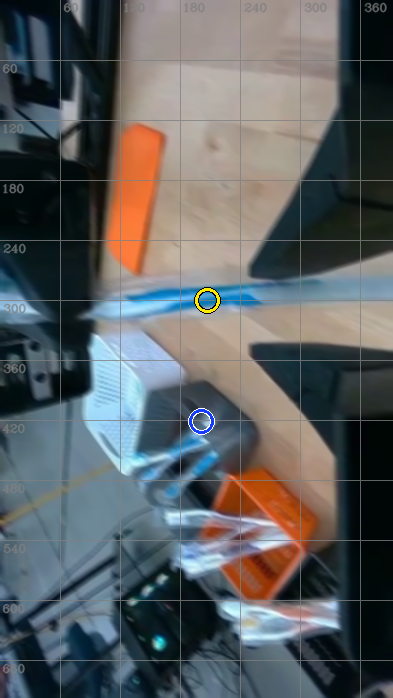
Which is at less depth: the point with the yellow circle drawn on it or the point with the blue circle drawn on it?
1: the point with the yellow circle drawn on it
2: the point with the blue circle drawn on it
1
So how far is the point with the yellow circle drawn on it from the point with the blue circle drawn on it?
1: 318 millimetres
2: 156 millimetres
1
